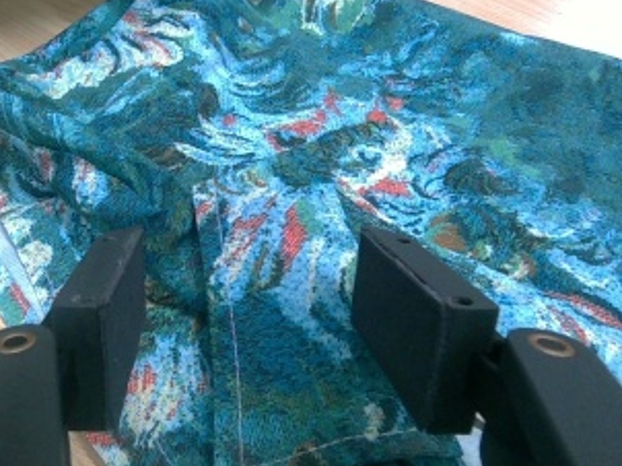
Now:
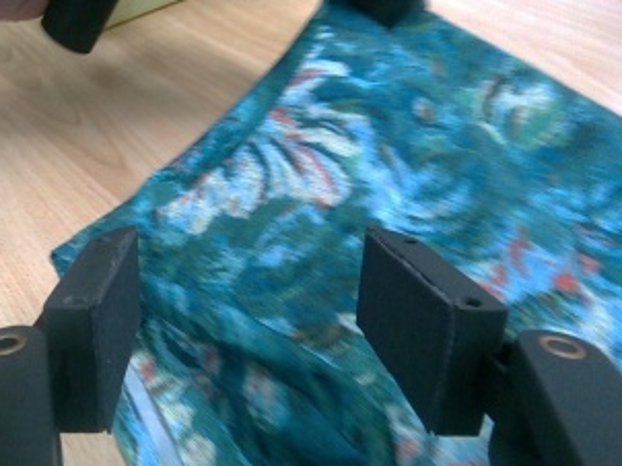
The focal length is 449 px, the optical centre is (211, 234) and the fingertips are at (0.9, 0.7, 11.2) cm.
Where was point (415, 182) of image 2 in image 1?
[238, 64]
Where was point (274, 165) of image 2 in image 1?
[124, 52]
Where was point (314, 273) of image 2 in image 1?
[151, 109]
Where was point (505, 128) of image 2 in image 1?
[325, 21]
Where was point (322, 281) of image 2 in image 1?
[158, 115]
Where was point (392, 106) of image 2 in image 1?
[220, 13]
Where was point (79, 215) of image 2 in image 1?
out of view
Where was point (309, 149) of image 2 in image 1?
[152, 37]
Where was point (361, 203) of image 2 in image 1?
[193, 68]
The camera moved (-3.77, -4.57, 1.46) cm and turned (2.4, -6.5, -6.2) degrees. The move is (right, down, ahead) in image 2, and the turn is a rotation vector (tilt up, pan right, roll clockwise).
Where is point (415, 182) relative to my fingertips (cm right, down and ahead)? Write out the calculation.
Match in image 1: (238, 64)
Lens distortion: small
Corrected for the turn = (238, 64) rotated by (-2.4, 6.5, 6.2) degrees = (306, 89)
Parallax in x = 306 − 415 = -109 px
Pixels from centre = 306 − 211 = 95 px
Depth = (focal length × move right − pixels from centre × move ahead) ÷ parallax = (449 × (-3.77) − 95 × 1.46) ÷ (-109) = (-1692.73 − 138.7) ÷ (-109) = -1831.43 ÷ (-109) = 16.8 cm
Right of the camera = (x − centre x) × depth ÷ focal length = (415 − 211) × 16.8 ÷ 449 = 7.6 cm
Down from the camera = (y − centre y) × depth ÷ focal length = (182 − 234) × 16.8 ÷ 449 = -1.9 cm
From the fingertips = (right, down, depth) − fingertips = (7.6, -1.9, 16.8) − (0.9, 0.7, 11.2) = (6.7, -2.6, 5.6) cm
Between the fingers? no
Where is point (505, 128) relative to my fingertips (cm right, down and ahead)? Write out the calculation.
Match in image 1: (325, 21)
Lens distortion: small
Corrected for the turn = (325, 21) rotated by (-2.4, 6.5, 6.2) degrees = (400, 52)
Parallax in x = 400 − 505 = -105 px
Pixels from centre = 400 − 211 = 189 px
Depth = (focal length × move right − pixels from centre × move ahead) ÷ parallax = (449 × (-3.77) − 189 × 1.46) ÷ (-105) = (-1692.73 − 275.94) ÷ (-105) = -1968.67 ÷ (-105) = 18.7 cm
Right of the camera ≈ 12.4 cm
Down from the camera ≈ -4.5 cm
From the fingertips = (right, down, depth) − fingertips = (12.4, -4.5, 18.7) − (0.9, 0.7, 11.2) = (11.5, -5.2, 7.5) cm
Between the fingers? no
